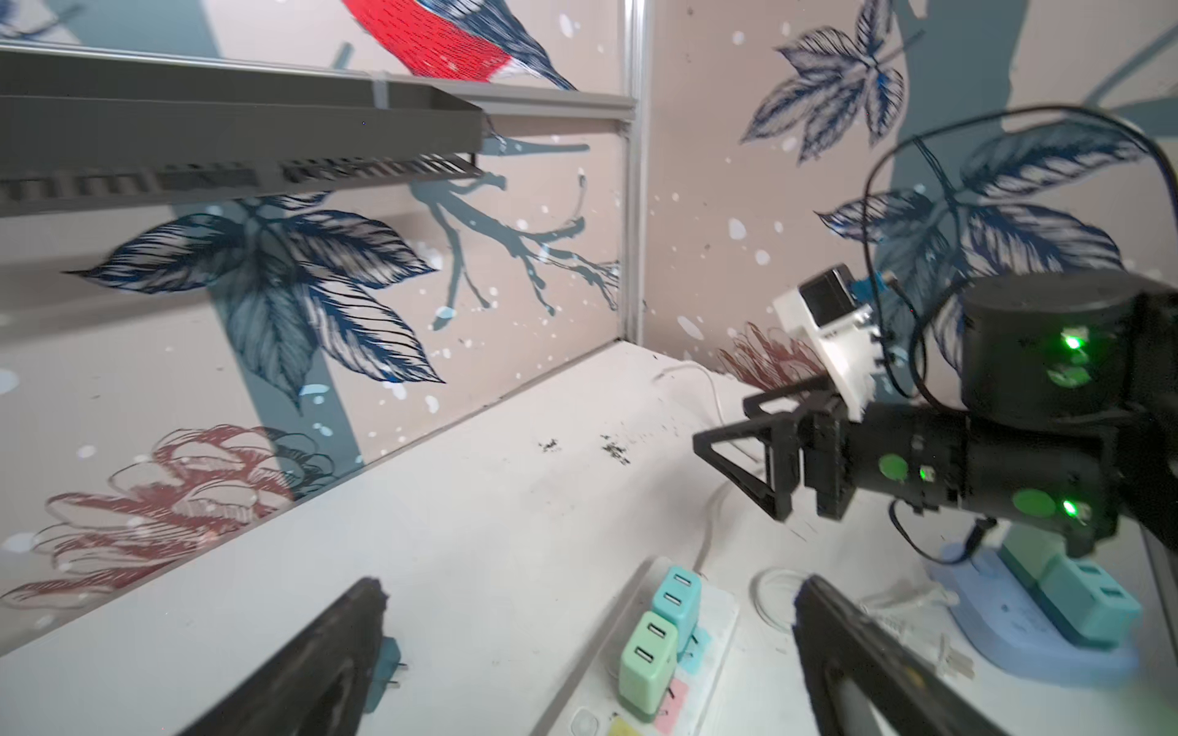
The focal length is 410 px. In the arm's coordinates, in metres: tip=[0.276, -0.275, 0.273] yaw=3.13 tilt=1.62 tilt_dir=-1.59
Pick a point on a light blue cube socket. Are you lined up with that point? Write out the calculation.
Light blue cube socket: pixel (677, 599)
Where the gripper would land if lowered straight down: below the image
Gap right in the image ≈ 0.061 m
Gap up in the image ≈ 0.141 m
Image right, in the arm's axes = (cos(yaw), sin(yaw)) = (cos(3.13), sin(3.13)) = (-1.000, 0.012)
Image up, in the arm's axes = (-sin(yaw), cos(yaw)) = (-0.012, -1.000)
Move = gap right · image right + gap up · image up = 0.061 · (-1.000, 0.012) + 0.141 · (-0.012, -1.000) = (-0.063, -0.140) m
Target = tip + move = (0.276, -0.275) + (-0.063, -0.140) = (0.213, -0.415) m
Distance to move = √((-0.063)² + (-0.140)²) = 0.154 m
Lined up (within 0.02 m)? 0.154 ≥ 0.02, so no
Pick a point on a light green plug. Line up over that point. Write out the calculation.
Light green plug: pixel (648, 655)
Where the gripper would land if lowered straight down: below the image
Gap right in the image ≈ 0.036 m
Gap up in the image ≈ 0.106 m
Image right, in the arm's axes = (cos(yaw), sin(yaw)) = (cos(3.13), sin(3.13)) = (-1.000, 0.012)
Image up, in the arm's axes = (-sin(yaw), cos(yaw)) = (-0.012, -1.000)
Move = gap right · image right + gap up · image up = 0.036 · (-1.000, 0.012) + 0.106 · (-0.012, -1.000) = (-0.037, -0.106) m
Target = tip + move = (0.276, -0.275) + (-0.037, -0.106) = (0.239, -0.381) m
Distance to move = √((-0.037)² + (-0.106)²) = 0.112 m
Lined up before the move (within 0.02 m)? 0.112 ≥ 0.02, so no
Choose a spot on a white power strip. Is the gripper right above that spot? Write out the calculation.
White power strip: pixel (591, 714)
Where the gripper would land if lowered straight down: below the image
Gap right in the image ≈ -0.002 m
Gap up in the image ≈ 0.099 m
Image right, in the arm's axes = (cos(yaw), sin(yaw)) = (cos(3.13), sin(3.13)) = (-1.000, 0.012)
Image up, in the arm's axes = (-sin(yaw), cos(yaw)) = (-0.012, -1.000)
Move = gap right · image right + gap up · image up = -0.002 · (-1.000, 0.012) + 0.099 · (-0.012, -1.000) = (0.001, -0.099) m
Target = tip + move = (0.276, -0.275) + (0.001, -0.099) = (0.277, -0.374) m
Distance to move = √(0.001² + (-0.099)²) = 0.099 m
Lined up (within 0.02 m)? 0.099 ≥ 0.02, so no
